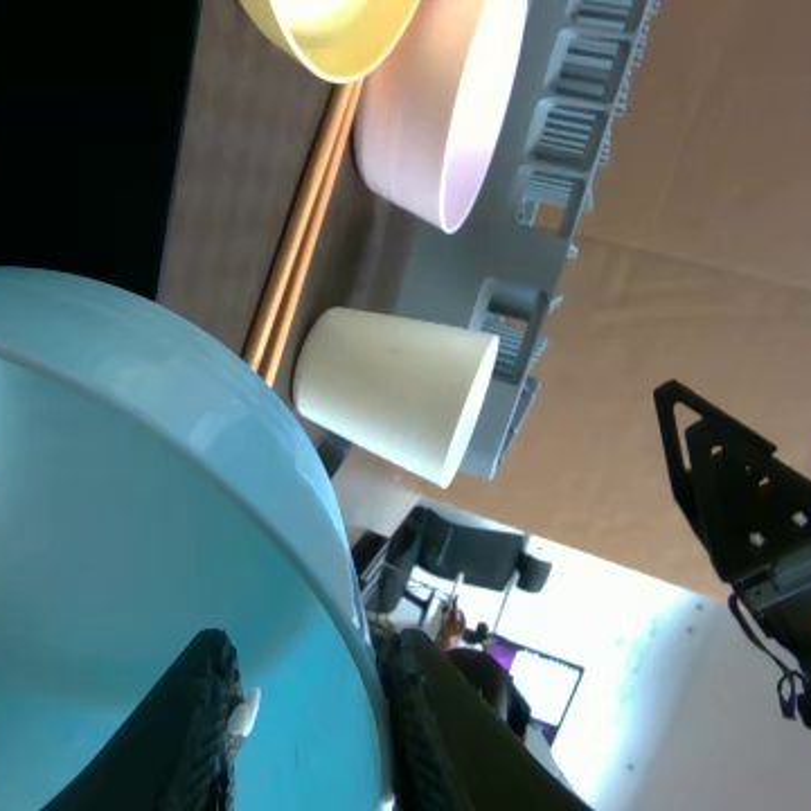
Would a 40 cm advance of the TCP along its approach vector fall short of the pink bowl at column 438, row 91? no
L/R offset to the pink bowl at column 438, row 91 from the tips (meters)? right by 0.054 m
